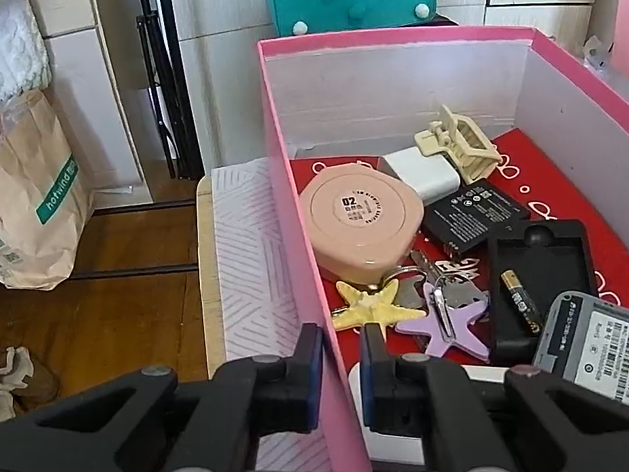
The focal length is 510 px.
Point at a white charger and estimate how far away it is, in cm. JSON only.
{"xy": [421, 174], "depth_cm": 32.8}
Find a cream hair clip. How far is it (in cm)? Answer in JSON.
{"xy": [454, 138], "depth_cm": 33.7}
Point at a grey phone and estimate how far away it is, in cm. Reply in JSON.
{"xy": [624, 355], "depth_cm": 20.8}
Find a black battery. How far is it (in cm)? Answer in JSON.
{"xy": [474, 215], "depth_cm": 31.6}
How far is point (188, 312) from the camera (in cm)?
107.1
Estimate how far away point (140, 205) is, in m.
1.295
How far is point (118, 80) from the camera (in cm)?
110.3
